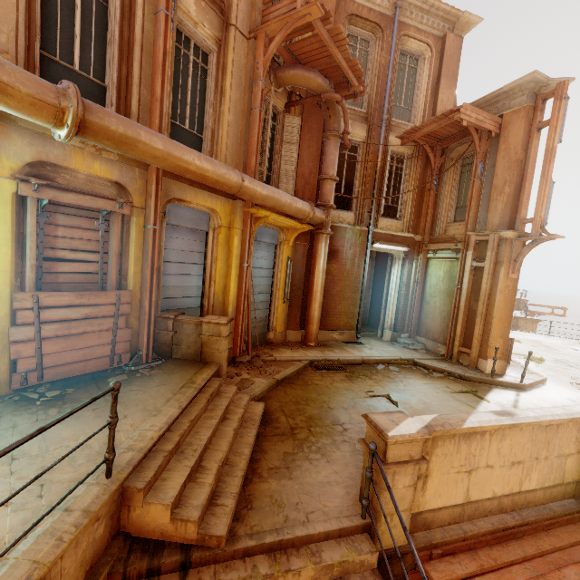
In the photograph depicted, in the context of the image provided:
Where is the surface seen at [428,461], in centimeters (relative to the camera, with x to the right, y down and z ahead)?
(167, 208, 351)

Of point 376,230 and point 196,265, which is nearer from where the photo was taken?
point 196,265

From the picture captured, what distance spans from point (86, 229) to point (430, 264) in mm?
11439

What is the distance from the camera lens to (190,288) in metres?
7.18

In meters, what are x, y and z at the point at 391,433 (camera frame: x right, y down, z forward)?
(1.19, 1.67, 3.38)

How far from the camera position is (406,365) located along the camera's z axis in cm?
984

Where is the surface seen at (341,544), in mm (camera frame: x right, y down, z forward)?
(594, 2950, 3365)

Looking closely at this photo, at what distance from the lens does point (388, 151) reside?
11.4 m

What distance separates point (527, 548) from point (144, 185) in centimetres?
844

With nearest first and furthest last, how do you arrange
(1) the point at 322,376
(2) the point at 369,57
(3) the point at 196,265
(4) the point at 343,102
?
1. (3) the point at 196,265
2. (1) the point at 322,376
3. (4) the point at 343,102
4. (2) the point at 369,57

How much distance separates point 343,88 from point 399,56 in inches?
157

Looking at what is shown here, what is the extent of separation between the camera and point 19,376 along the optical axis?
4.40 meters

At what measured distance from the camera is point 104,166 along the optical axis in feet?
16.5

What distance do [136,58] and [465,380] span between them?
448 inches

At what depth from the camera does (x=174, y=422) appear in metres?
4.25

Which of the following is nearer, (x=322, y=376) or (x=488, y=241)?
(x=322, y=376)

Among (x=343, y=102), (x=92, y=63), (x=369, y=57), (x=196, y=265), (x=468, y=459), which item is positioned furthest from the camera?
(x=369, y=57)

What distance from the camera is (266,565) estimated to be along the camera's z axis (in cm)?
304

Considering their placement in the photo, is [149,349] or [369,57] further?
[369,57]

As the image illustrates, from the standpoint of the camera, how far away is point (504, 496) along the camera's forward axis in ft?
13.8

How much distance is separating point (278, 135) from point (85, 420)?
924 centimetres

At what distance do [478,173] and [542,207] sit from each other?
2.35 metres

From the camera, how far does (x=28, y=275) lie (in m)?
4.39
